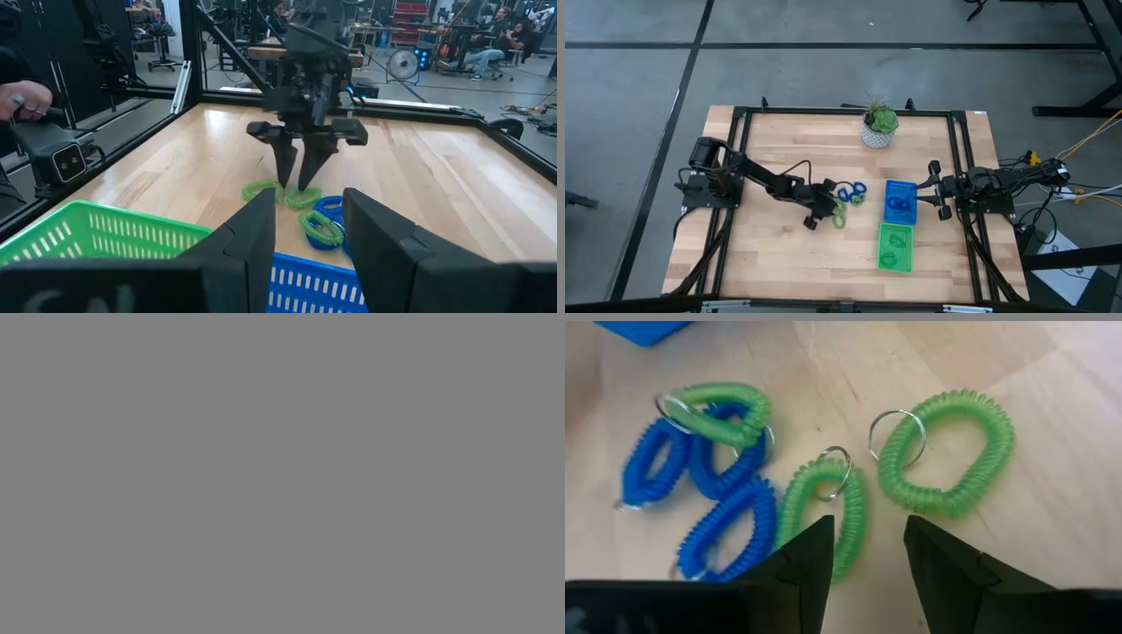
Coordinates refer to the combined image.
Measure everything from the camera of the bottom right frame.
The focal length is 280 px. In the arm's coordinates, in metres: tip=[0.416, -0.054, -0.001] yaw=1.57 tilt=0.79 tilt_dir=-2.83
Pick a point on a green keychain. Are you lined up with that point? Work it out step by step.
Green keychain: at (854, 514)
Spot straight below the gripper: (874, 532)
Offset right in the picture ≈ -0.007 m
Offset up in the picture ≈ 0.007 m
Picture right, in the arm's axes = (cos(yaw), sin(yaw)) = (cos(1.57), sin(1.57)) = (0.001, 1.000)
Picture up, in the arm's axes = (-sin(yaw), cos(yaw)) = (-1.000, 0.001)
Move = offset right * picture right + offset up * picture up = -0.007 * (0.001, 1.000) + 0.007 * (-1.000, 0.001) = (-0.007, -0.007) m
Goal = tip + move = (0.416, -0.054) + (-0.007, -0.007) = (0.409, -0.061) m
Distance to move = sqrt((-0.007)^2 + (-0.007)^2) = 0.010 m
Lined up (within 0.02 m)? 0.010 < 0.02, so yes
